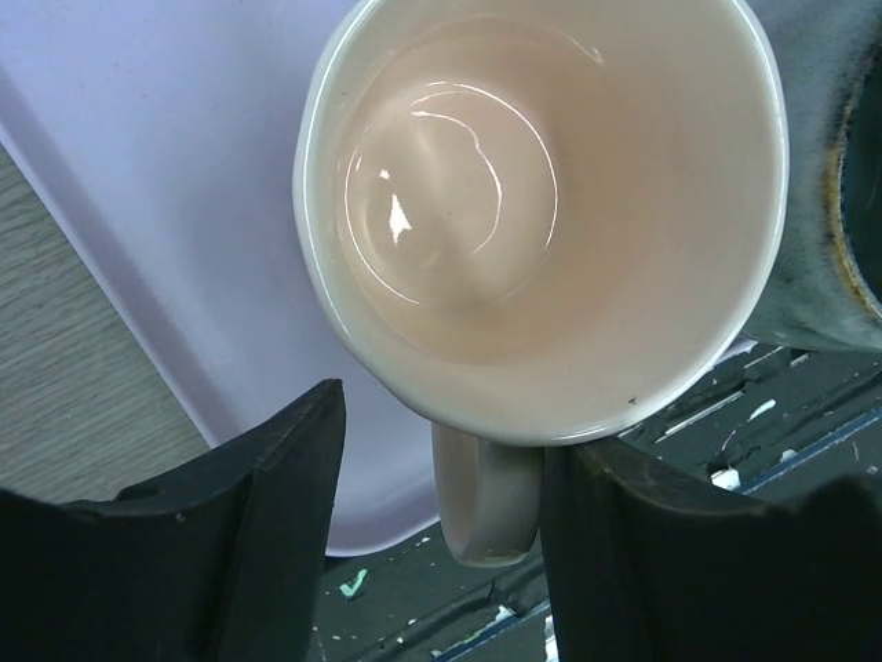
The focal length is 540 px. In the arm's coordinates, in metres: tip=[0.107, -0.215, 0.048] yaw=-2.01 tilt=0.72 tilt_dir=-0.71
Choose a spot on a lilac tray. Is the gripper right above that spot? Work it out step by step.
Lilac tray: at (152, 111)
Where the gripper would land: (433, 394)
Offset right in the picture ≈ -0.075 m
Offset up in the picture ≈ 0.077 m
Picture right, in the arm's axes = (cos(yaw), sin(yaw)) = (cos(-2.01), sin(-2.01)) = (-0.425, -0.905)
Picture up, in the arm's axes = (-sin(yaw), cos(yaw)) = (0.905, -0.425)
Move = offset right × picture right + offset up × picture up = -0.075 × (-0.425, -0.905) + 0.077 × (0.905, -0.425) = (0.102, 0.035) m
Goal = tip + move = (0.107, -0.215) + (0.102, 0.035) = (0.209, -0.180) m
Length of the move = √(0.102² + 0.035²) = 0.108 m
Lined up (within 0.02 m)? 0.108 ≥ 0.02, so no
